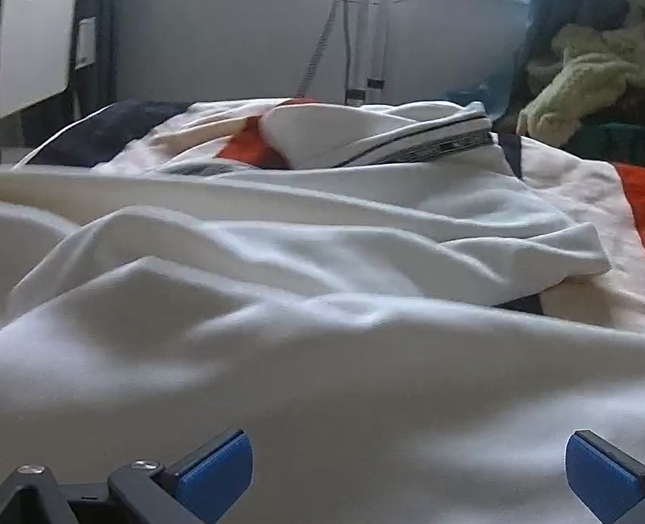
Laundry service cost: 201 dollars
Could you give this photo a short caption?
White cloth spread before a gripper
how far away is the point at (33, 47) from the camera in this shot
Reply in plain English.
The z-distance from the camera to the point at (33, 47) is 109.8 centimetres.
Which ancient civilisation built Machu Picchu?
The Inca
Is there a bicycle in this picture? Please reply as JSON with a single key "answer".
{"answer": "no"}
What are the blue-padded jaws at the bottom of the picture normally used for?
Gripping and picking up objects
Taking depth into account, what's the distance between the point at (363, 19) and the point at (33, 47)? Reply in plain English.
A string stretched from the point at (363, 19) to the point at (33, 47) would measure 93.4 centimetres.
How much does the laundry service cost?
The laundry service costs 201 dollars.
